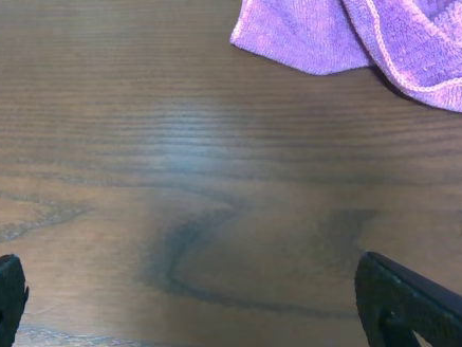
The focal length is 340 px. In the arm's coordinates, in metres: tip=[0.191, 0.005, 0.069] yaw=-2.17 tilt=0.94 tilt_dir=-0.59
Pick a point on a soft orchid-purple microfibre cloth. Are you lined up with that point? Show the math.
Soft orchid-purple microfibre cloth: pixel (424, 20)
Going straight down, the gripper lands at: (187, 309)
Gap right in the picture ≈ 0.138 m
Gap up in the picture ≈ 0.150 m
Picture right, in the arm's axes = (cos(yaw), sin(yaw)) = (cos(-2.17), sin(-2.17)) = (-0.564, -0.826)
Picture up, in the arm's axes = (-sin(yaw), cos(yaw)) = (0.826, -0.564)
Move = gap right × picture right + gap up × picture up = 0.138 × (-0.564, -0.826) + 0.150 × (0.826, -0.564) = (0.046, -0.199) m
Target = tip + move = (0.191, 0.005) + (0.046, -0.199) = (0.237, -0.194) m
Length of the move = √(0.046² + (-0.199)²) = 0.204 m
Lined up (within 0.02 m)? 0.204 ≥ 0.02, so no
